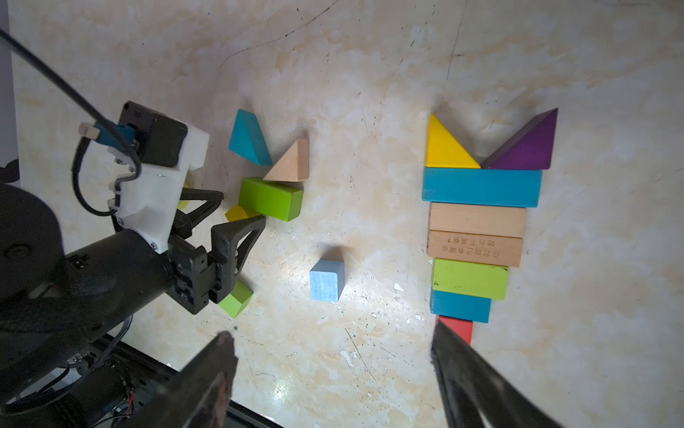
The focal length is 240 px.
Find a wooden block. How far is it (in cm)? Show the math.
Location: (477, 222)
Opposite edges: (476, 234), (479, 205)
Size in the image = √((479 - 476)² + (234 - 205)²) = 29 px
Actual size ≈ 2.4 cm
Depth = focal length × actual size / size in the image = 240 × 2.4 / 29 = 19.9 cm
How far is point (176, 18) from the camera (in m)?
0.283
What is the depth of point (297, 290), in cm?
29.0
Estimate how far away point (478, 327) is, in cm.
23.9
